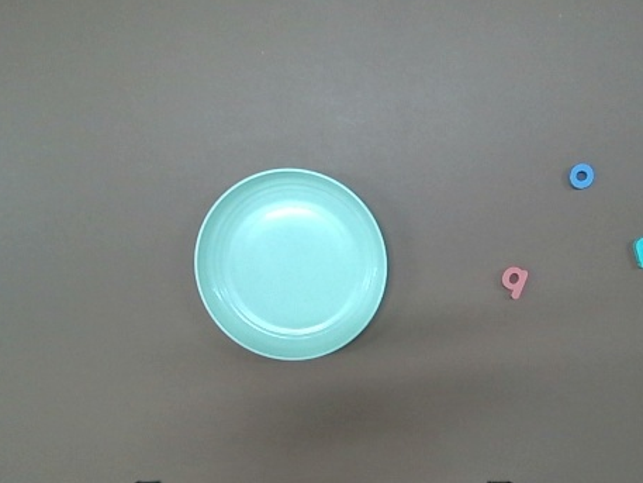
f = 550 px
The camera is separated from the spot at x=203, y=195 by 59.1 centimeters.
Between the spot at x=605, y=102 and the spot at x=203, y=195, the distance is 42.8 centimeters.
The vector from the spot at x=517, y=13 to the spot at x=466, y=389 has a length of 39.4 centimeters.
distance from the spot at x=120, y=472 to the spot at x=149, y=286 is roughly 22.1 centimeters
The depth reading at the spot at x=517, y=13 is 55.1 centimeters.
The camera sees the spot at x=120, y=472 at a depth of 62.1 centimeters.
